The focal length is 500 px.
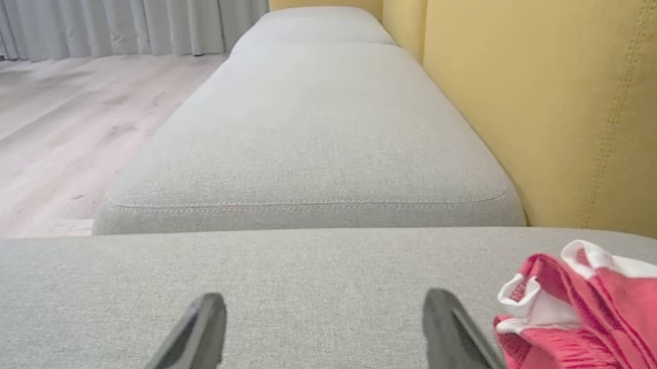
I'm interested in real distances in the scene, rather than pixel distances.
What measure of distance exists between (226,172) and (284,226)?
11.1 centimetres

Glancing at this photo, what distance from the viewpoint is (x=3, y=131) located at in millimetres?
2094

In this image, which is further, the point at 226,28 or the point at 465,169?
the point at 226,28

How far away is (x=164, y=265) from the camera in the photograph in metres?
0.387

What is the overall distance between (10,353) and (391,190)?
436mm

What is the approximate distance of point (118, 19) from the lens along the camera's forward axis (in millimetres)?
3642

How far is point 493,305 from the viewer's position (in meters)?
0.336

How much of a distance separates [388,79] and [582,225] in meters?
0.567

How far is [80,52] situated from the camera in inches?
146.24

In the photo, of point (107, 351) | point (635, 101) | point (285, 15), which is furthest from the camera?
point (285, 15)

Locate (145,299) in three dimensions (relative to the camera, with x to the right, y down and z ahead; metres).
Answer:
(-0.129, 0.080, 0.337)

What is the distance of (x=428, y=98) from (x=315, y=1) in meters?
1.980

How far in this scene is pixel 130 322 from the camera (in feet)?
1.021

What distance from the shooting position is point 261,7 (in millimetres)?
3611

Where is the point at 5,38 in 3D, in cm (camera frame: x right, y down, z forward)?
(-231.4, -104.0, 365.8)

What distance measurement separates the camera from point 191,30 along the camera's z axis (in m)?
3.635

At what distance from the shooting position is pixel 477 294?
34.9 cm

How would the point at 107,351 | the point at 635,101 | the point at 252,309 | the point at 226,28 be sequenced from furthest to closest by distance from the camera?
the point at 226,28 > the point at 635,101 > the point at 252,309 > the point at 107,351

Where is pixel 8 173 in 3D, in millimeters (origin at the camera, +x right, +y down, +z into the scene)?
(-1072, -39, 1649)

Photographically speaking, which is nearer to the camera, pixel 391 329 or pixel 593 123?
pixel 391 329

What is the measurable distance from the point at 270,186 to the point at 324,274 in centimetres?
26.6

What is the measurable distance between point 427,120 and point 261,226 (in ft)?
1.154

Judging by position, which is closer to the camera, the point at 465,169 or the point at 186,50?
the point at 465,169
